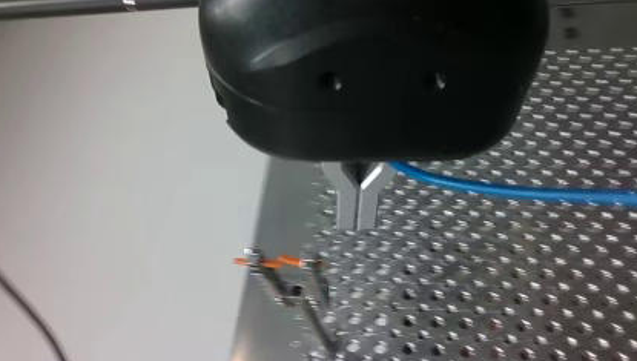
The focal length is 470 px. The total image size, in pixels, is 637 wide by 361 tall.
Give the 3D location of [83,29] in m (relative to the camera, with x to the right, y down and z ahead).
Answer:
(-0.309, -0.198, 0.627)

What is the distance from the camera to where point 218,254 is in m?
0.401

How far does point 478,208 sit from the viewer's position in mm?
381

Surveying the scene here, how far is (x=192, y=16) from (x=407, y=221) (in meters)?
0.413

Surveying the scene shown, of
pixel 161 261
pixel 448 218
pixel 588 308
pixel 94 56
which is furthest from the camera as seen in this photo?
pixel 94 56

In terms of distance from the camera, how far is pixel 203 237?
0.413 metres

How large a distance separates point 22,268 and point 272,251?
0.232 m

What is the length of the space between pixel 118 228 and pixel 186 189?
0.227 feet

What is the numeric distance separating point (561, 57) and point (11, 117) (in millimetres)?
590

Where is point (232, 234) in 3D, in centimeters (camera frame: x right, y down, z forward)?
(-7.6, 4.7, 41.0)

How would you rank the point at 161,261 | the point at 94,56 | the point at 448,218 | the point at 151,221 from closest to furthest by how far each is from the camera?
the point at 448,218
the point at 161,261
the point at 151,221
the point at 94,56

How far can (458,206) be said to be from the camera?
0.389 metres

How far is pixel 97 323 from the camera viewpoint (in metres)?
0.382

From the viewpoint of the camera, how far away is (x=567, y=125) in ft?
1.349

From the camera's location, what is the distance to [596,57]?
0.446 m

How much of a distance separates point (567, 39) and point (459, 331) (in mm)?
315

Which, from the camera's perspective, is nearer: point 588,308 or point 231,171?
point 588,308

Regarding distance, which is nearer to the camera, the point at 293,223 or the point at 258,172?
the point at 293,223

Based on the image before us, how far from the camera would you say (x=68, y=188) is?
46.8 centimetres

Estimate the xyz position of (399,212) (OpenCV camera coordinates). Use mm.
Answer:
(69, 27, 392)

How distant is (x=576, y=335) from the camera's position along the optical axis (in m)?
0.319

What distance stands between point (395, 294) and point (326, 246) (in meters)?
0.068
